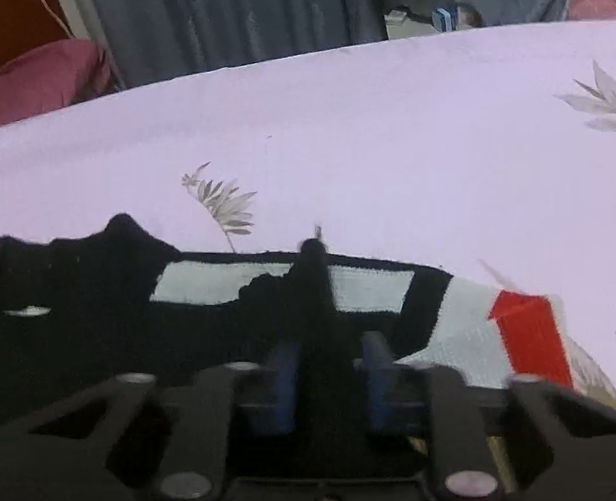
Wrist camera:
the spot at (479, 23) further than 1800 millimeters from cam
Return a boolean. false
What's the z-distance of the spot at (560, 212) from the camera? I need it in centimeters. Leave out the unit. 19.6
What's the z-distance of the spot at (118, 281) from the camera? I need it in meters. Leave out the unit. 0.216
